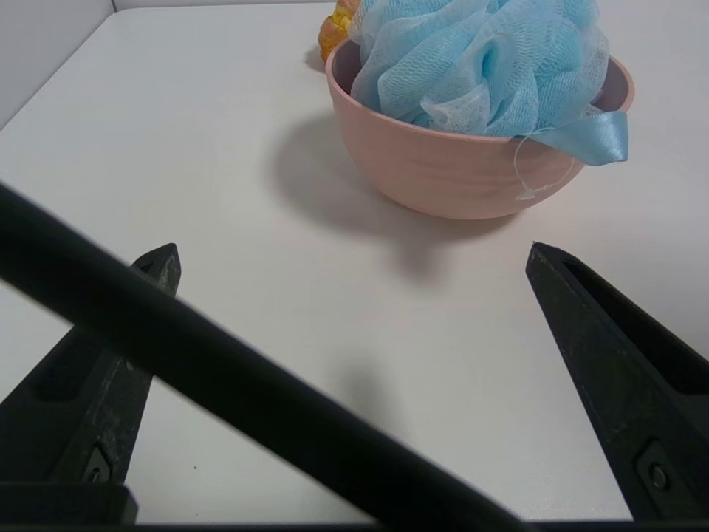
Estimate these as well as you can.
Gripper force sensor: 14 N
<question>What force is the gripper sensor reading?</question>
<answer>The gripper force sensor reads 14 N.</answer>
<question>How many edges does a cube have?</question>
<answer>A cube has 12 edges.</answer>
<question>From this vantage point, how far off is the point at pixel x=198, y=185 in mm? No need to be exact.</question>
<answer>About 298 millimetres.</answer>
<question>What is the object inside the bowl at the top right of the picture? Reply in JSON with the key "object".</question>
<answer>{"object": "light blue mesh bath pouf"}</answer>
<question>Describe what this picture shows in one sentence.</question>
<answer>A black two-fingered gripper, with a black cable crossing the view, faces a white surface where a pink bowl holds a light blue mesh bath pouf and a small golden-brown object sits partly hidden behind it.</answer>
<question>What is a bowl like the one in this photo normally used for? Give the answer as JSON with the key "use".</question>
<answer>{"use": "holding food or small items"}</answer>
